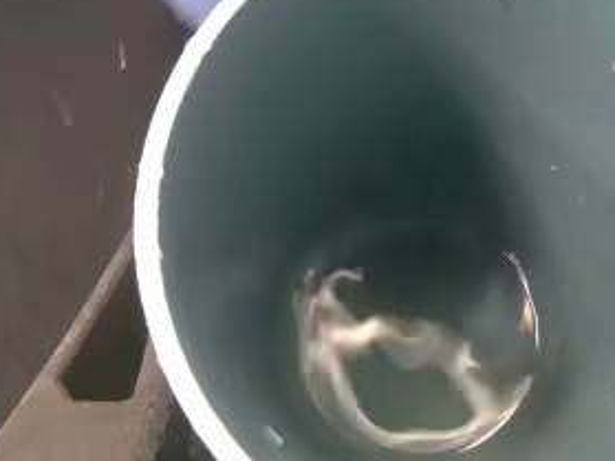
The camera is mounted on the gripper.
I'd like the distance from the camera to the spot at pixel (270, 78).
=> 10.5 centimeters.
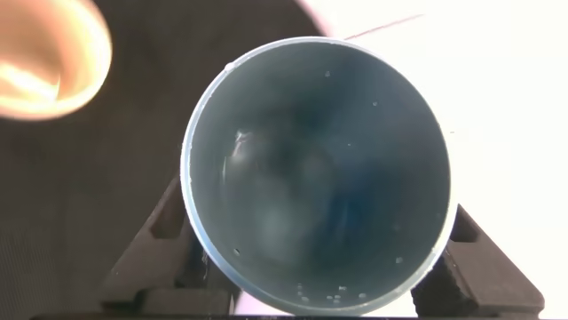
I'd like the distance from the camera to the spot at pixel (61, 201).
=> 24.3 centimeters.
